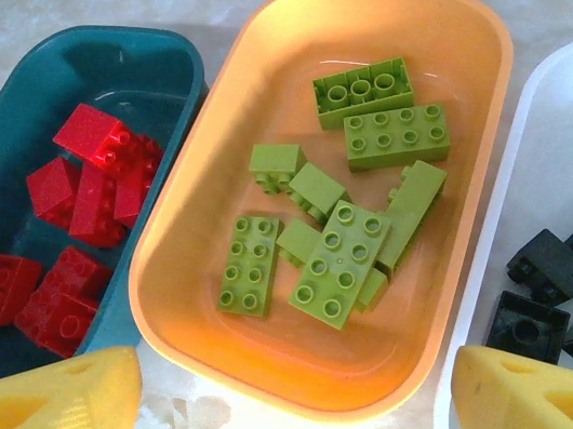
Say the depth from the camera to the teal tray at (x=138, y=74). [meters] 0.341 m
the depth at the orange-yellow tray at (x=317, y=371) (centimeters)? 24.4 cm
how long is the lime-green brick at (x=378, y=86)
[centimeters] 6.4 cm
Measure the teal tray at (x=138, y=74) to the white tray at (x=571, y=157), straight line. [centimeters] 31.5 cm
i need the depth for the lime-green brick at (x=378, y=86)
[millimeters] 281 mm
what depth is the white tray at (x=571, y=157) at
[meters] 0.255 m
